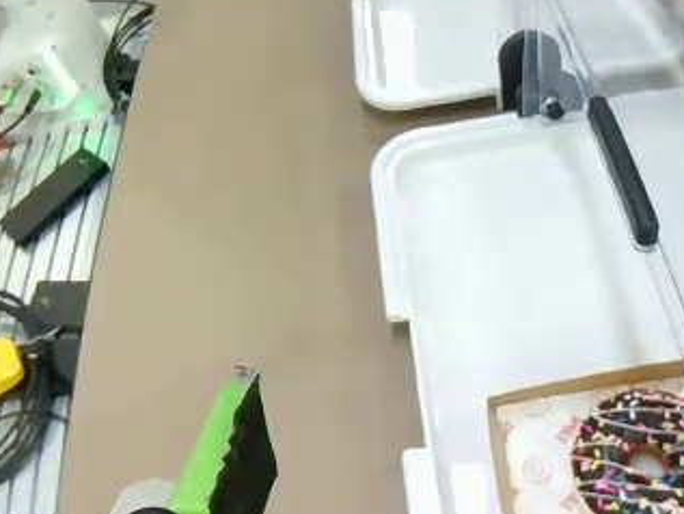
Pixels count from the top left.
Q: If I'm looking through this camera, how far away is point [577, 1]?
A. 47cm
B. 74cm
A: A
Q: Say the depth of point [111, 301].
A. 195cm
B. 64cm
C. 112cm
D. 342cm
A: B
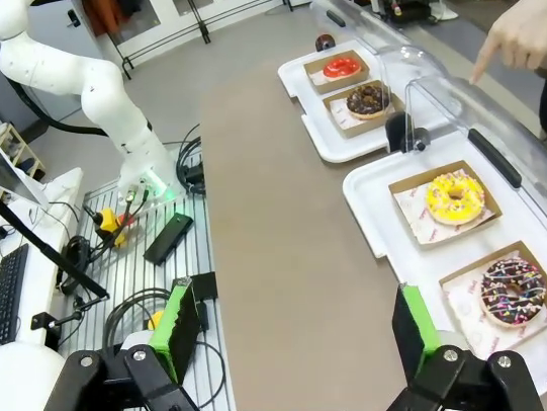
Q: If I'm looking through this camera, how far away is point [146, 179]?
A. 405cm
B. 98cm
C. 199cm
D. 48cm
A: B
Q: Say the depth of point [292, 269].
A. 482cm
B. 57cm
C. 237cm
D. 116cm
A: B
